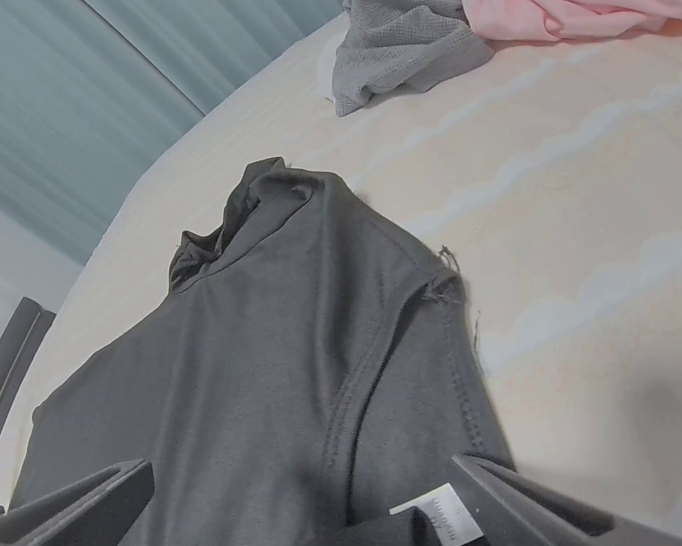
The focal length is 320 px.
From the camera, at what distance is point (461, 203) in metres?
0.16

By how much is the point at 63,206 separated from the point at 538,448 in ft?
8.41

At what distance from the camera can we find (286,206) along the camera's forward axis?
0.720 feet

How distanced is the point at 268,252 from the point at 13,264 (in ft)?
8.92

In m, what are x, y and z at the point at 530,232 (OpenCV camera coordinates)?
(0.082, -0.018, 0.131)

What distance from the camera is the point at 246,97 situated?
2.510 feet

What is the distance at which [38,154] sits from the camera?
1.40m

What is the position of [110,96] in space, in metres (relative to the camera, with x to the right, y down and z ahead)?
(-1.097, -0.909, 1.243)

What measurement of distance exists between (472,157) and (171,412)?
9.12 inches

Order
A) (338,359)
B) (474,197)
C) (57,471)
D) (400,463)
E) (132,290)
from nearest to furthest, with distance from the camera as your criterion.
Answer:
(400,463) < (338,359) < (474,197) < (57,471) < (132,290)

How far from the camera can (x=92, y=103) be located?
1251mm

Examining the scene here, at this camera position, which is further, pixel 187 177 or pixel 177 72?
pixel 177 72

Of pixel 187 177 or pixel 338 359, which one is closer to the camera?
pixel 338 359

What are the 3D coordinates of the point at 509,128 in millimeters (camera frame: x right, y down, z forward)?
(99, -84, 173)

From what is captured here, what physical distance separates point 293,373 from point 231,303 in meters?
0.08

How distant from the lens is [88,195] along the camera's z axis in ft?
5.42

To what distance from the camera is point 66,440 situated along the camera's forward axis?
238 millimetres

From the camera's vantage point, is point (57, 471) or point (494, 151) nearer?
point (494, 151)

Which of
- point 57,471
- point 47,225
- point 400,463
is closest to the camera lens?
point 400,463

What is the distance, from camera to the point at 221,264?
0.23 meters

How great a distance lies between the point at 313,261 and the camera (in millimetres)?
177

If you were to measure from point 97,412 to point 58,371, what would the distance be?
0.31 m
